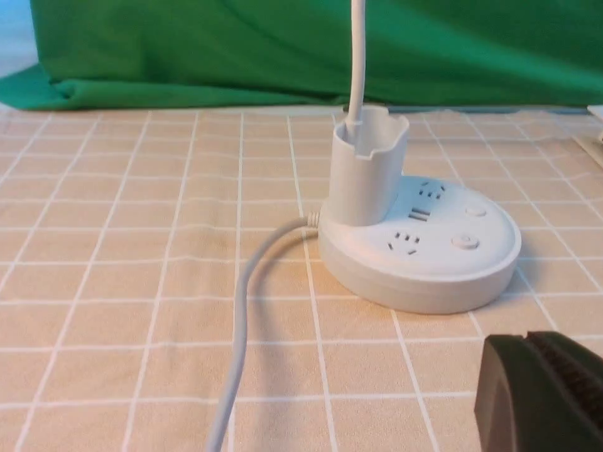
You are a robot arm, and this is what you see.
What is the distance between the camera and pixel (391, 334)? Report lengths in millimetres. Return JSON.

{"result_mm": 327}

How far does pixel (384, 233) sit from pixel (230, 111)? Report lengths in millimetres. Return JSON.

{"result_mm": 295}

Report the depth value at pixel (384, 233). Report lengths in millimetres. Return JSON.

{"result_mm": 358}

